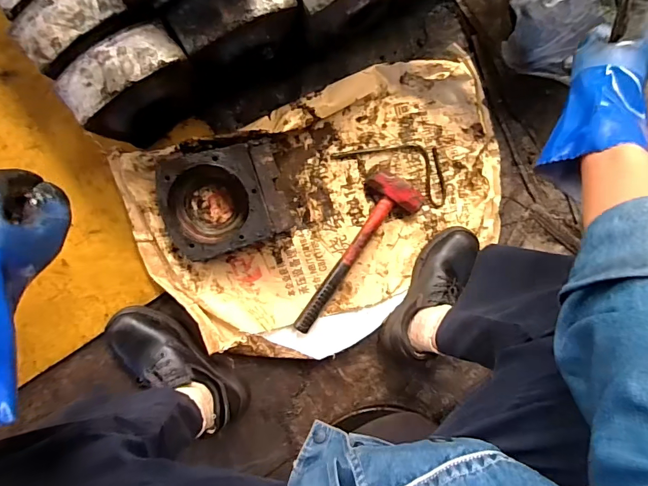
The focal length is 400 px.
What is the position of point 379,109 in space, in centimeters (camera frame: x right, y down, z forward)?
(10.1, -24.0, 71.8)

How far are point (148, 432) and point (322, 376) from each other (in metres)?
0.383

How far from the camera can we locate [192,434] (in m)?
0.604

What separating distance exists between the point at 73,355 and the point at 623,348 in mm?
844

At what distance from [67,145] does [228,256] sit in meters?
0.319

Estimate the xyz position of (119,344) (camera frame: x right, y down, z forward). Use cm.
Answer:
(-34.6, 17.4, 72.6)

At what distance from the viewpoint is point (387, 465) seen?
258mm

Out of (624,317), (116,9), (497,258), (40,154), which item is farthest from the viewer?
(40,154)

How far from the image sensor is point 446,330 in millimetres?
595

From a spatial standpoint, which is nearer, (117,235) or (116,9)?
(116,9)

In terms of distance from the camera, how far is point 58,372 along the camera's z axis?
30.54 inches

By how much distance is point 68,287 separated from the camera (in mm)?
761

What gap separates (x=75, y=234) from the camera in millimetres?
730

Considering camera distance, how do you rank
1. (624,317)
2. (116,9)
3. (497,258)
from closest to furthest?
1. (624,317)
2. (116,9)
3. (497,258)

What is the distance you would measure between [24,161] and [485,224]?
811 millimetres

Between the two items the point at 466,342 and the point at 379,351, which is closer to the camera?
the point at 466,342

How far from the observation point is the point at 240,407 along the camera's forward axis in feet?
2.395

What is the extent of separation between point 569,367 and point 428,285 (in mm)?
393

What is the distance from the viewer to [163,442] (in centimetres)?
48.2

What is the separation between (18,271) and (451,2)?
0.752 meters

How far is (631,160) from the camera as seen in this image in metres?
0.341

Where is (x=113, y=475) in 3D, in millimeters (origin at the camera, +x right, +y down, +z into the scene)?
(-183, 204, 373)
